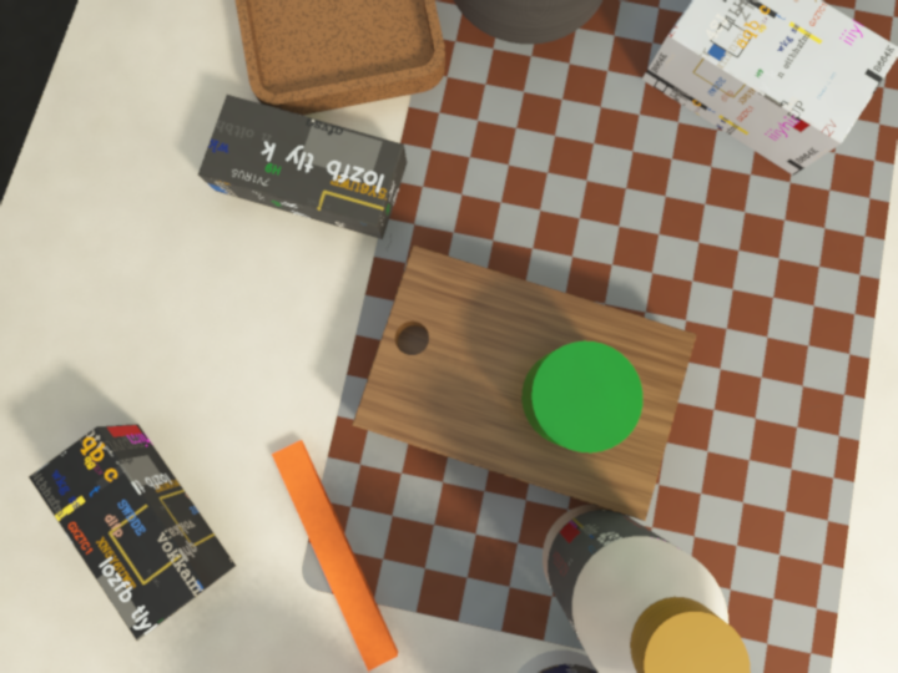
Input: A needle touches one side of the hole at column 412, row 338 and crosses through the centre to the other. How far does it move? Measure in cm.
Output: around 1.6 cm
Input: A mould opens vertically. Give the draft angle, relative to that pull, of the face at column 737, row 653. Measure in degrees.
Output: around 90°
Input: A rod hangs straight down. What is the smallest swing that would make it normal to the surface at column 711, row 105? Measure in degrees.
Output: around 90°
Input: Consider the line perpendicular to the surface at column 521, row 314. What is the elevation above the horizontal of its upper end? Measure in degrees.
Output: around 90°
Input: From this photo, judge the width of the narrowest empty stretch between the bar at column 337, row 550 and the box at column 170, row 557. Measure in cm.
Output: around 3.8 cm
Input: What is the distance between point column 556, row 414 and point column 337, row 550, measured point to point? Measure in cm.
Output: around 12.9 cm
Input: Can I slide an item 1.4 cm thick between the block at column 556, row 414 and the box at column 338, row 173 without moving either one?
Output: yes
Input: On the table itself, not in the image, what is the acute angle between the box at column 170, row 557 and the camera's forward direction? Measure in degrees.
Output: around 36°
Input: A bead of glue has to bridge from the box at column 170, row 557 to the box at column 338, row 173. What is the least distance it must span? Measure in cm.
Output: around 12.4 cm
